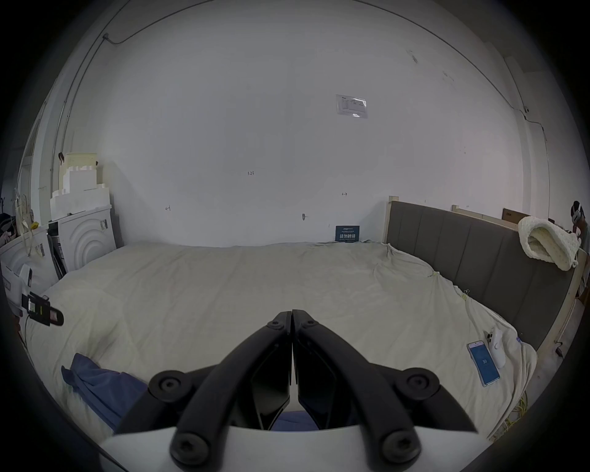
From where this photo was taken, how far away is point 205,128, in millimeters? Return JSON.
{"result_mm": 927}

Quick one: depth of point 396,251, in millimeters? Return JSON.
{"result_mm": 839}

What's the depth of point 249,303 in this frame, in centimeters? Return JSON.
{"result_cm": 52.4}

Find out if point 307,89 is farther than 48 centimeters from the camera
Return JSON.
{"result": true}

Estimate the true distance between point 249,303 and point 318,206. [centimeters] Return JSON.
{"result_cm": 79.0}

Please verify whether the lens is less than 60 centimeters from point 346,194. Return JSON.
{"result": false}

